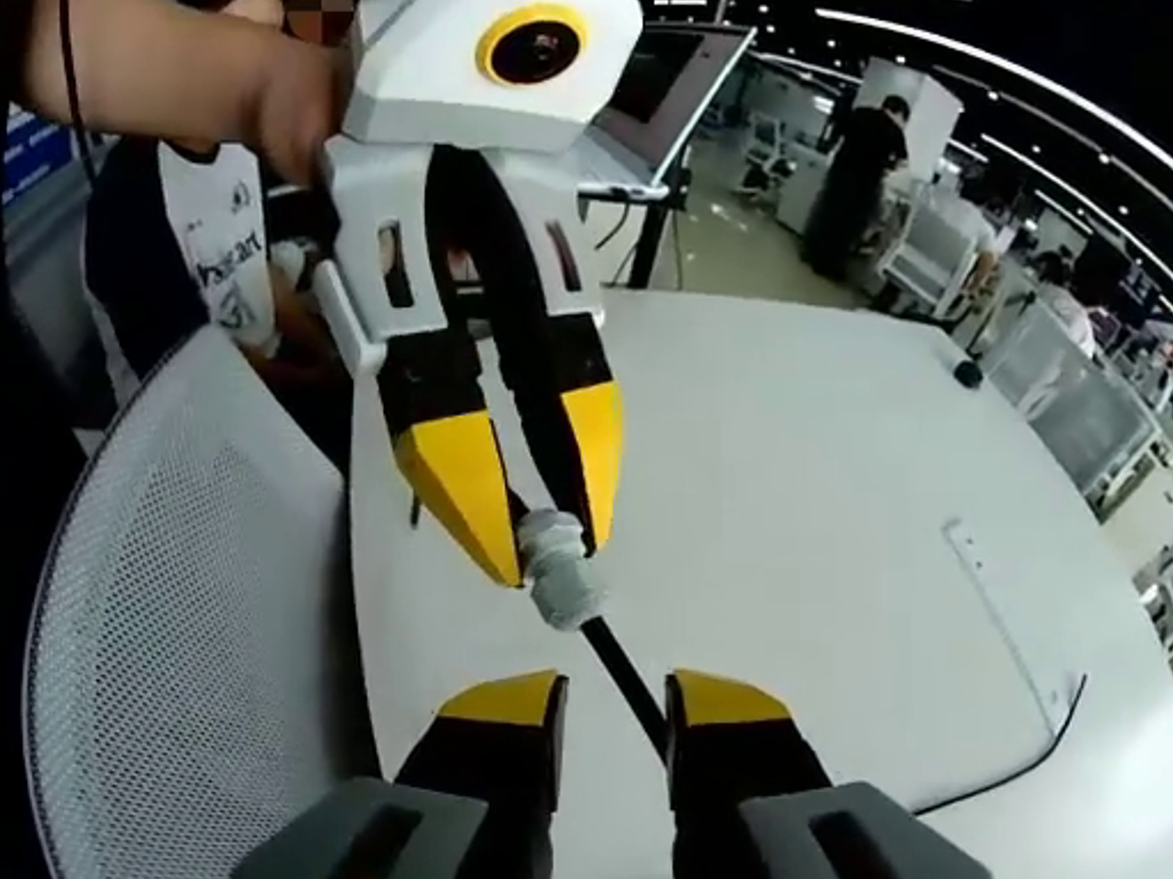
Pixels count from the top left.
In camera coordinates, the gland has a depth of twelve centimetres.
